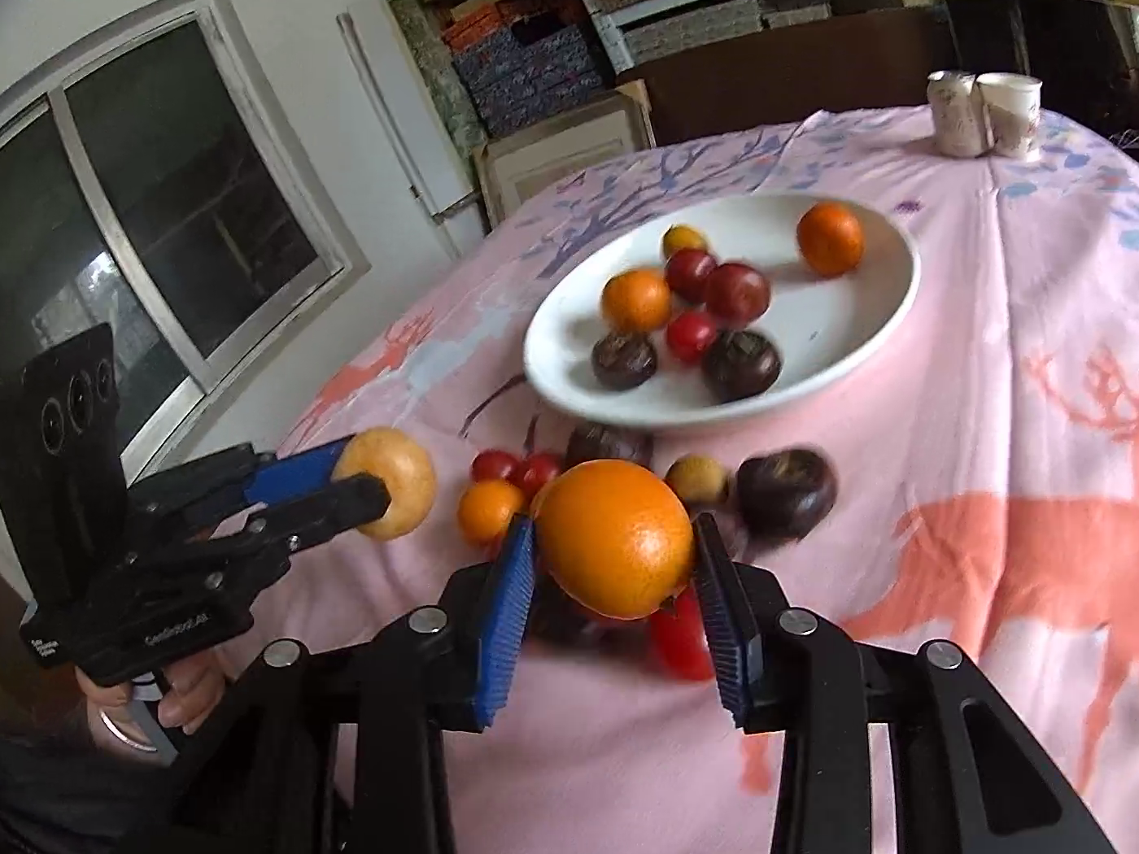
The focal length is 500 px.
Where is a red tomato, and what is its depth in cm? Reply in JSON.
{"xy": [691, 333], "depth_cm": 27.7}
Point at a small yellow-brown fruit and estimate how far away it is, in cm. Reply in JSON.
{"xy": [383, 454], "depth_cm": 17.1}
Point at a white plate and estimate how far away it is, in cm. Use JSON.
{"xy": [826, 325], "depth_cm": 27.2}
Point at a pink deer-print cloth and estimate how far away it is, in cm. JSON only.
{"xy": [979, 468], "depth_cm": 16.8}
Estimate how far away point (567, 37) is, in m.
1.261
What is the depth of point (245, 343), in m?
1.113
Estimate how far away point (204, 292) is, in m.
1.016
